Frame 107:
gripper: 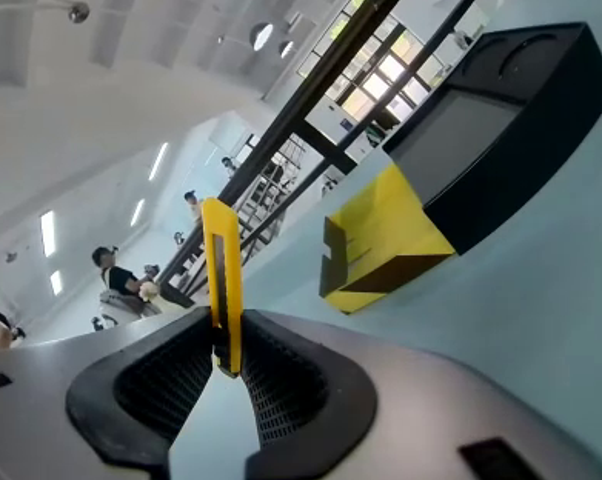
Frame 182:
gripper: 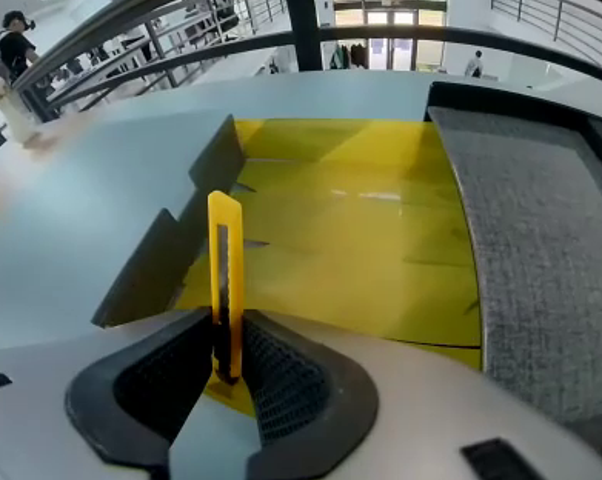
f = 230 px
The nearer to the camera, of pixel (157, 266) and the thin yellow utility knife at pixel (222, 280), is the thin yellow utility knife at pixel (222, 280).
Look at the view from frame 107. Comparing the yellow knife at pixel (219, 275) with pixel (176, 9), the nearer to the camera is the yellow knife at pixel (219, 275).
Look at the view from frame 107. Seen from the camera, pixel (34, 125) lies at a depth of 1.01 metres.
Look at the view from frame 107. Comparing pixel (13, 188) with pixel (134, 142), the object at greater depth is pixel (134, 142).
